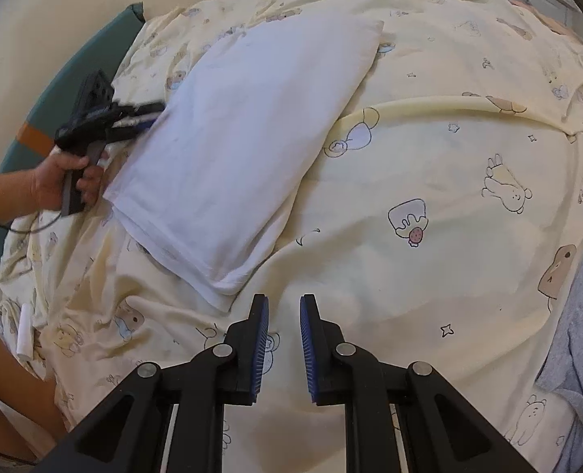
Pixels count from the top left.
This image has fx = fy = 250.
[request] i need the depth for the spot at [411, 373]
Reply in plain English.
[reply] Maybe 6cm.
[request] Where in the image do you see the white garment, and how far from the camera (in centimetres)?
[reply] [249, 127], 19cm
